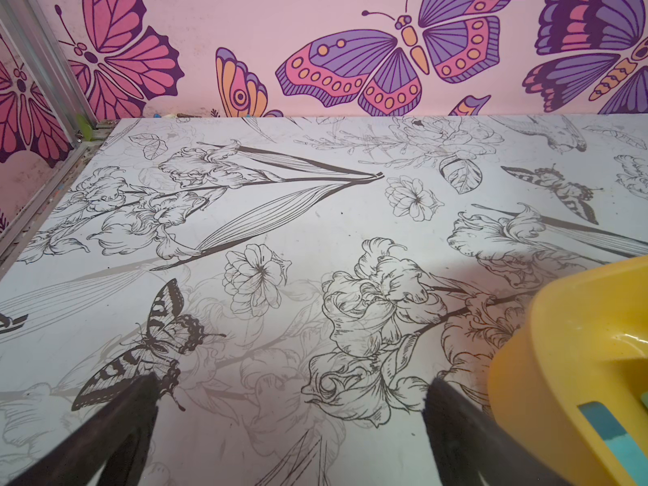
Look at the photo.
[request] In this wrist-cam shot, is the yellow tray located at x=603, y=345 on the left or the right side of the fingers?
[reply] right
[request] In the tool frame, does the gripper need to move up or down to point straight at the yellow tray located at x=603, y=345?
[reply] down
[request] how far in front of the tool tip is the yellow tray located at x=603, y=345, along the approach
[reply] 7.0 centimetres
